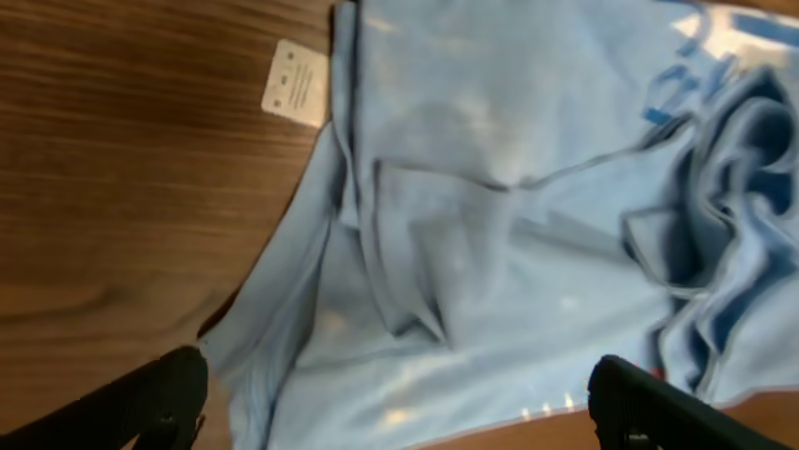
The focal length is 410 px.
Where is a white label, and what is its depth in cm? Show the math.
Pixel: (296, 78)
Opposite edges: (290, 119), (310, 49)
Size in pixels = √((310 - 290)² + (119 - 49)²) = 73 px
Real size ≈ 2.6 cm
Distance = focal length · real size / size in pixels = 410 · 2.6 / 73 = 14.6 cm
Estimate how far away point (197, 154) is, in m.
0.150
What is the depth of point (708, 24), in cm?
17.3
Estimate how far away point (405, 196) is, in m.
0.142
